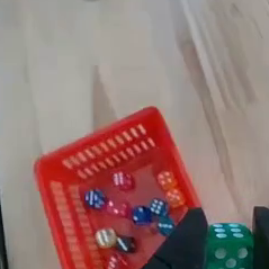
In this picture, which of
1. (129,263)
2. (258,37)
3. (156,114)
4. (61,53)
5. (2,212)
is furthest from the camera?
(61,53)

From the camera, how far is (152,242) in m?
0.315

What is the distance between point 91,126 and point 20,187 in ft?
0.301

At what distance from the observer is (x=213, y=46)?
36.3cm

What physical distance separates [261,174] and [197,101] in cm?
9.3

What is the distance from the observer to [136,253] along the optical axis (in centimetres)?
31.6

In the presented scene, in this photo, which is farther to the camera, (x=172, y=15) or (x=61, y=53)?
(x=61, y=53)

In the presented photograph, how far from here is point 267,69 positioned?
338 mm

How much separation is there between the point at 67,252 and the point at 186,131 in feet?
0.489

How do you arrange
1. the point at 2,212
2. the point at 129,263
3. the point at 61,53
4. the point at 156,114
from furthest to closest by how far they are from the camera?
the point at 61,53 → the point at 2,212 → the point at 129,263 → the point at 156,114

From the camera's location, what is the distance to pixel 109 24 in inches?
16.09

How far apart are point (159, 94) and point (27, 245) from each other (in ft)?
0.627

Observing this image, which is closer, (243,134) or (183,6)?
(243,134)

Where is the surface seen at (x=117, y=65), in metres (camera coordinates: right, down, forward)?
(-0.015, -0.070, 0.389)

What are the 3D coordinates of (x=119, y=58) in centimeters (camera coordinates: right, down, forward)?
(-1.3, -7.7, 39.1)

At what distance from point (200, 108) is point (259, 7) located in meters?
0.121

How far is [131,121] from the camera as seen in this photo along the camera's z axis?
0.299 m

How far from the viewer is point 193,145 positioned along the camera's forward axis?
0.337 metres

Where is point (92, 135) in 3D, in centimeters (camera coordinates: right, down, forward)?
(-3.2, 0.1, 30.5)

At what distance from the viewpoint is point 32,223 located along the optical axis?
1.188 feet

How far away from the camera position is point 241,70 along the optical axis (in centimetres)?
34.6

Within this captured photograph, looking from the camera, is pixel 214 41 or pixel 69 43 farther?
pixel 69 43

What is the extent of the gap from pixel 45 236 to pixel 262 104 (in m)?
0.238
